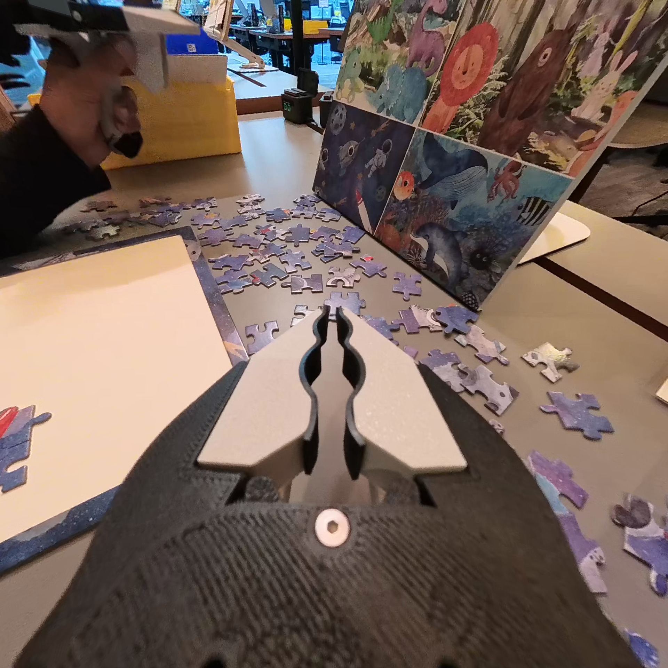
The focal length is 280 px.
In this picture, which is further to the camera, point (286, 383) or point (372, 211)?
point (372, 211)

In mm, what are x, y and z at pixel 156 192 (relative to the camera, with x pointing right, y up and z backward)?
(-264, 210, -417)

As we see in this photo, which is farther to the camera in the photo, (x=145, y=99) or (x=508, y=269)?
(x=145, y=99)

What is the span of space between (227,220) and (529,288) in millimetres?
357

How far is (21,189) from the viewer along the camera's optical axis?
281mm

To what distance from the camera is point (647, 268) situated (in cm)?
29.9

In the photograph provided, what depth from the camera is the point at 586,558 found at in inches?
5.46

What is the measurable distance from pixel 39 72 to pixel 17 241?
123.64 inches

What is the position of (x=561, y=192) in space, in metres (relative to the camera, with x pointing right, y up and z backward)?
(0.155, 0.097, -0.191)

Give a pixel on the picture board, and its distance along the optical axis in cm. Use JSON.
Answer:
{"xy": [470, 144], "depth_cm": 23.4}

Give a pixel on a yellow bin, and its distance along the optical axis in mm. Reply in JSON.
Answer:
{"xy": [180, 119], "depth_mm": 457}

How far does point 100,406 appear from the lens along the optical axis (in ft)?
0.63

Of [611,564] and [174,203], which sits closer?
[611,564]

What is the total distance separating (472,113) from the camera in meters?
0.23

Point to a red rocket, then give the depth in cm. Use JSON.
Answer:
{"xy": [14, 444], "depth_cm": 17.4}

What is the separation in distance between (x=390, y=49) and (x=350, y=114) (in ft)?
0.22

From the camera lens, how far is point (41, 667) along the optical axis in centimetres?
3.9

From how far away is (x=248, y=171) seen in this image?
1.558 feet

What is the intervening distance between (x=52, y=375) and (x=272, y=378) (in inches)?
8.81

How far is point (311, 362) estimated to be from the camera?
0.10 m
